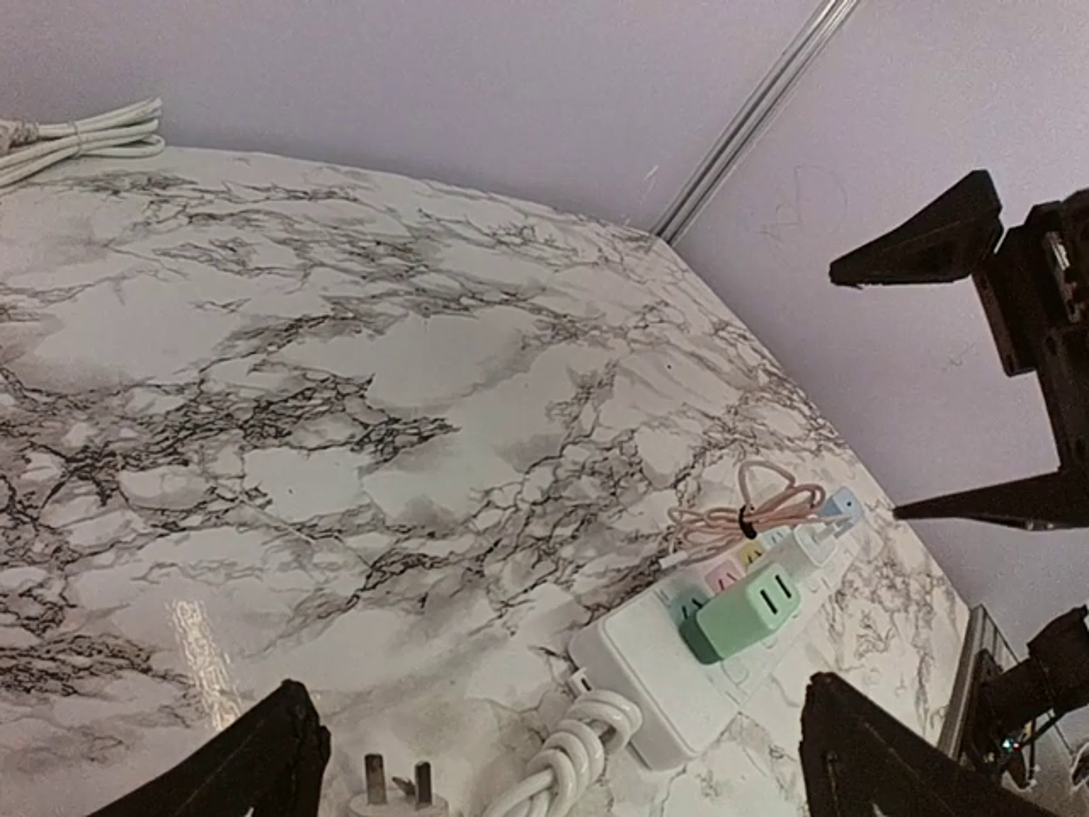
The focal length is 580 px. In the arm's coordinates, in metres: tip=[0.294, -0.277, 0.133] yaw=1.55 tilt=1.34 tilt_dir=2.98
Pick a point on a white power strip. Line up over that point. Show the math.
White power strip: pixel (633, 654)
Spot straight below the gripper: (381, 807)
Gap right in the image ≈ 0.095 m
Gap up in the image ≈ 0.078 m
Image right, in the arm's axes = (cos(yaw), sin(yaw)) = (cos(1.55), sin(1.55)) = (0.021, 1.000)
Image up, in the arm's axes = (-sin(yaw), cos(yaw)) = (-1.000, 0.021)
Move = gap right × image right + gap up × image up = 0.095 × (0.021, 1.000) + 0.078 × (-1.000, 0.021) = (-0.076, 0.097) m
Target = tip + move = (0.294, -0.277) + (-0.076, 0.097) = (0.218, -0.180) m
Length of the move = √((-0.076)² + 0.097²) = 0.123 m
Lined up before the move (within 0.02 m)? 0.123 ≥ 0.02, so no
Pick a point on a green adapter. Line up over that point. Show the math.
Green adapter: pixel (754, 605)
Spot straight below the gripper: (381, 807)
Gap right in the image ≈ 0.128 m
Gap up in the image ≈ 0.088 m
Image right, in the arm's axes = (cos(yaw), sin(yaw)) = (cos(1.55), sin(1.55)) = (0.021, 1.000)
Image up, in the arm's axes = (-sin(yaw), cos(yaw)) = (-1.000, 0.021)
Move = gap right × image right + gap up × image up = 0.128 × (0.021, 1.000) + 0.088 × (-1.000, 0.021) = (-0.085, 0.130) m
Target = tip + move = (0.294, -0.277) + (-0.085, 0.130) = (0.209, -0.147) m
Length of the move = √((-0.085)² + 0.130²) = 0.155 m
Lined up before the move (within 0.02 m)? 0.155 ≥ 0.02, so no
